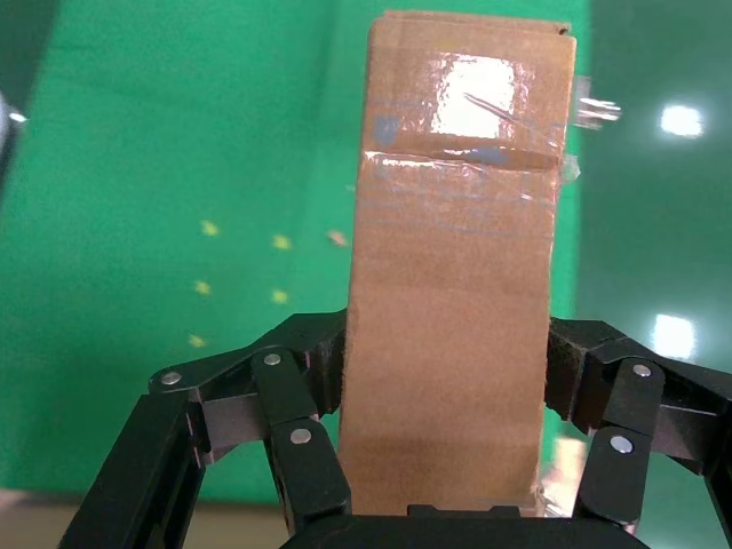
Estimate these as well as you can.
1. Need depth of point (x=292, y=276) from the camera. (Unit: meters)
roughly 0.498 meters
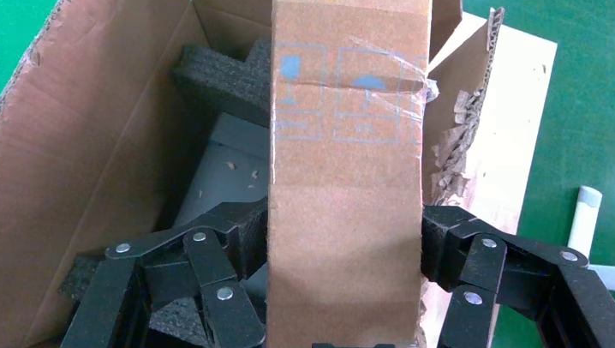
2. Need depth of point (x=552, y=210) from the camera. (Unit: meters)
roughly 0.458 meters
